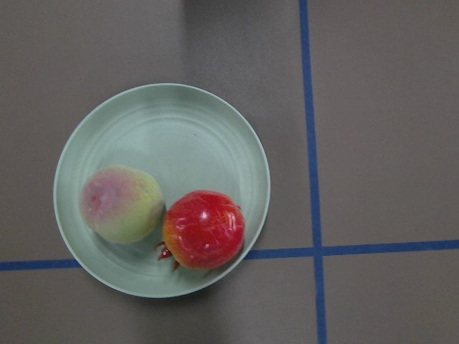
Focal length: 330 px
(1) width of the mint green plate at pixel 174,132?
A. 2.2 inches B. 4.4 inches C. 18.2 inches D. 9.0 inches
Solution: D.
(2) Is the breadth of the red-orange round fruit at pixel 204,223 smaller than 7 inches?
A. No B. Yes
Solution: B.
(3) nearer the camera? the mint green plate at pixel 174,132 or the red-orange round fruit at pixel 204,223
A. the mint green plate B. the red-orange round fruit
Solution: B.
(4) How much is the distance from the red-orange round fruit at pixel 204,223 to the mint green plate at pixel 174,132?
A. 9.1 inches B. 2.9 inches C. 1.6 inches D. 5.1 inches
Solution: D.
